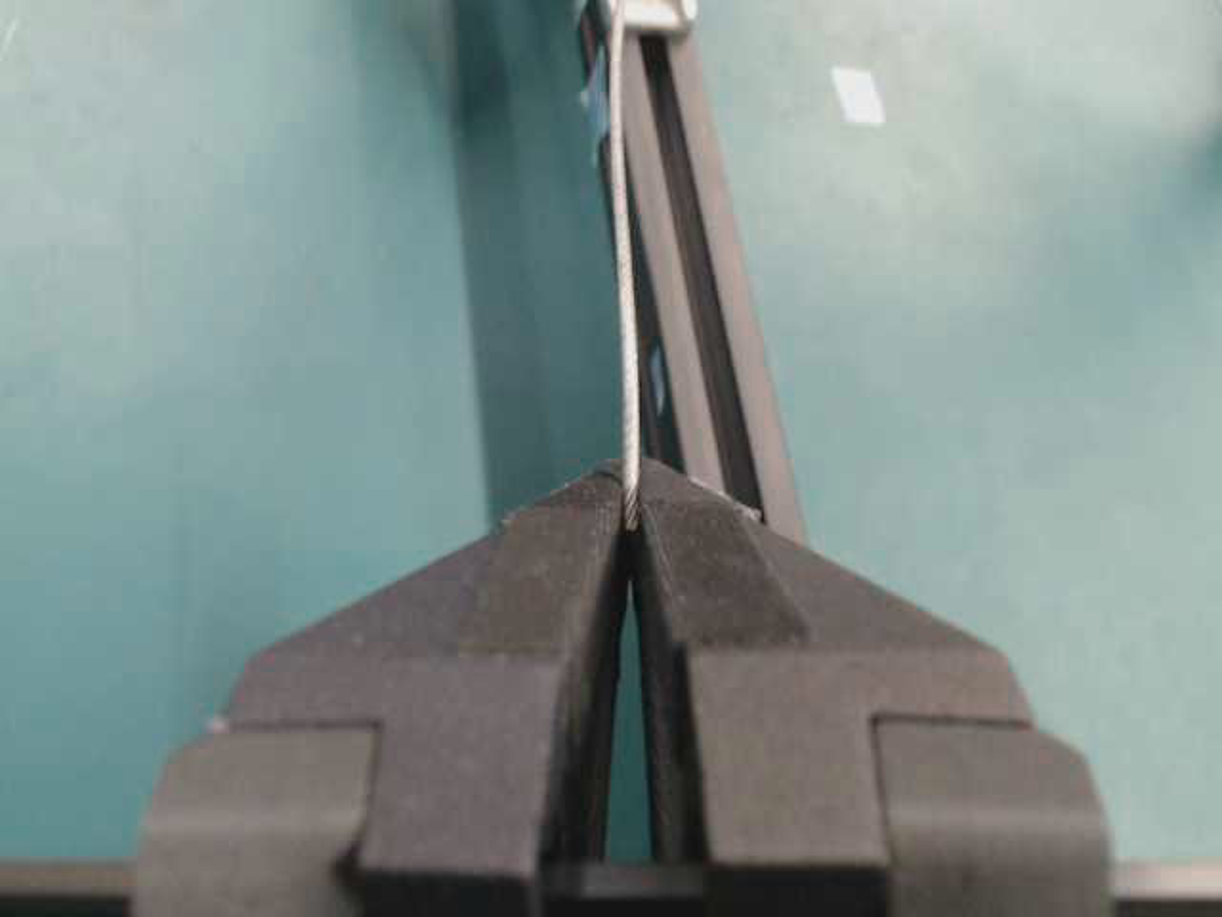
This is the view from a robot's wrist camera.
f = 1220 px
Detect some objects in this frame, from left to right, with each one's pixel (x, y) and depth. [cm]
1. metal rail: [709, 409]; 21.1 cm
2. white paper piece: [858, 94]; 31.4 cm

